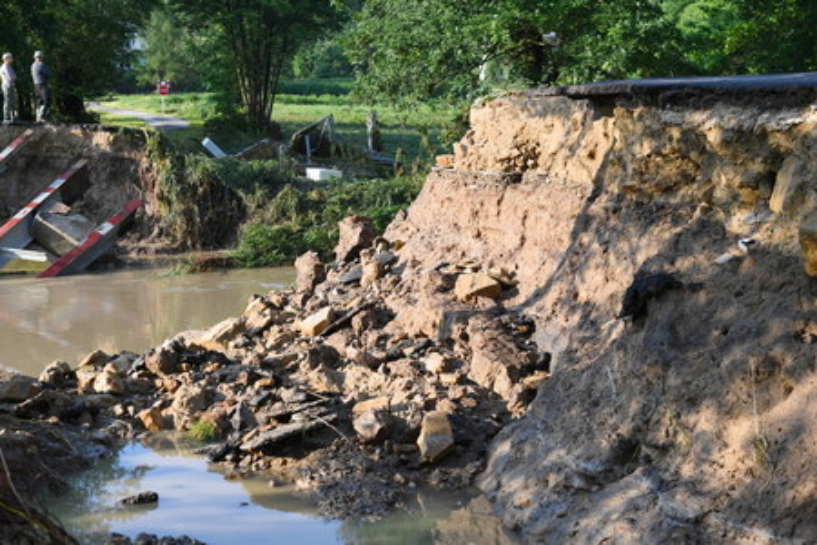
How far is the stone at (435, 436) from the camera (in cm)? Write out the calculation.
Edges: (434, 410), (434, 461)
Real size ~ 35.2 cm
Size in the image = 461 - 410 = 51 px
Focal length ~ 1140 px
Distance from the camera = focal length * real size / size in the image = 1140 * 35.2 / 51 = 786.8 cm
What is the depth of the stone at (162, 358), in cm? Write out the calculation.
Edges: (145, 358), (180, 358)
Real size ~ 32.2 cm
Size in the image = 180 - 145 = 35 px
Distance from the camera = focal length * real size / size in the image = 1140 * 32.2 / 35 = 1048.8 cm
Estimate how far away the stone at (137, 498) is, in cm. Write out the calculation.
Edges: (119, 501), (159, 496)
Real size ~ 27.0 cm
Size in the image = sqrt((159 - 119)**2 + (501 - 496)**2) = 40 px
Distance from the camera = focal length * real size / size in the image = 1140 * 27.0 / 40 = 769.5 cm
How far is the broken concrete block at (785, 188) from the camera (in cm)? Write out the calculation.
Edges: (795, 157), (779, 214)
Real size ~ 33.4 cm
Size in the image = sqrt((795 - 779)**2 + (214 - 157)**2) = 59 px
Distance from the camera = focal length * real size / size in the image = 1140 * 33.4 / 59 = 645.4 cm
